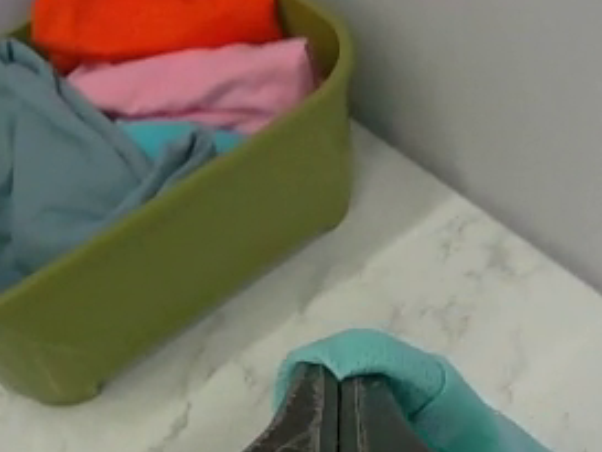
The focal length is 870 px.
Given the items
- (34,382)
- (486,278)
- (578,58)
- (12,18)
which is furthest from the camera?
(12,18)

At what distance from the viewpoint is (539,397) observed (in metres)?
0.62

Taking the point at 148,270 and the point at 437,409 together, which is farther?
the point at 148,270

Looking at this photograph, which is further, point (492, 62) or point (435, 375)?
point (492, 62)

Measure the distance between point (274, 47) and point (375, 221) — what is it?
180mm

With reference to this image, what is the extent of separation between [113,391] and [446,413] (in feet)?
1.92

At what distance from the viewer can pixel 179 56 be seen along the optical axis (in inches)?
28.51

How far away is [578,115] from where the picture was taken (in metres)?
0.57

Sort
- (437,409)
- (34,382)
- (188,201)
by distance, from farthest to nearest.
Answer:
(34,382), (188,201), (437,409)

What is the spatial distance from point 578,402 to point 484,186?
20.5 cm

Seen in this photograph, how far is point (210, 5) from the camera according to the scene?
728 millimetres

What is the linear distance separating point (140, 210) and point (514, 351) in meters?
0.30

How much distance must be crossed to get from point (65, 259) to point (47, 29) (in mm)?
252

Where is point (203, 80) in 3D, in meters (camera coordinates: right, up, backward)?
(-0.077, 0.116, -0.700)

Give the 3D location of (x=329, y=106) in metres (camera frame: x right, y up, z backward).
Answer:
(0.022, 0.087, -0.641)

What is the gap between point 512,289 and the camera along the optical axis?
68.7 centimetres

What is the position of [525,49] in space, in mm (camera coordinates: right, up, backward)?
(152, 119, -579)

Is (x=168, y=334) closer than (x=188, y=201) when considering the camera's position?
No

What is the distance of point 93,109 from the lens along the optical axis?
702 mm

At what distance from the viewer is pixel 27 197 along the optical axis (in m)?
0.66

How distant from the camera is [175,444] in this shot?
0.66m

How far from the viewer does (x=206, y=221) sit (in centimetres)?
63.1

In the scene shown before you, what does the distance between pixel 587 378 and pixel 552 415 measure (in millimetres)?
41
